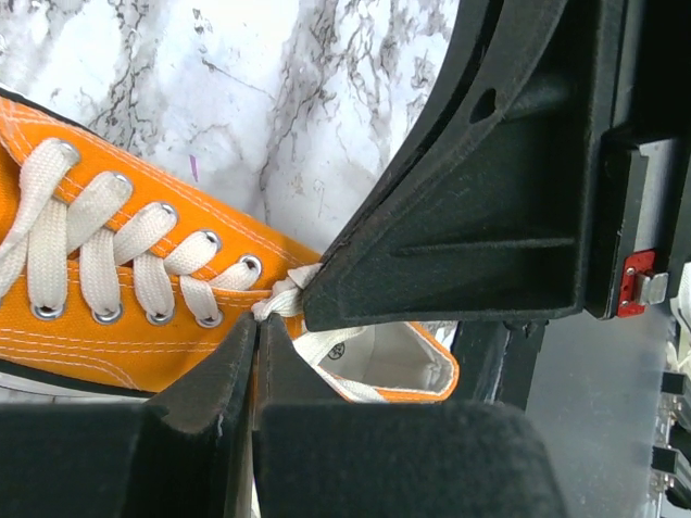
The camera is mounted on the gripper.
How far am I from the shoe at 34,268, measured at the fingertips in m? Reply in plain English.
0.067 metres.
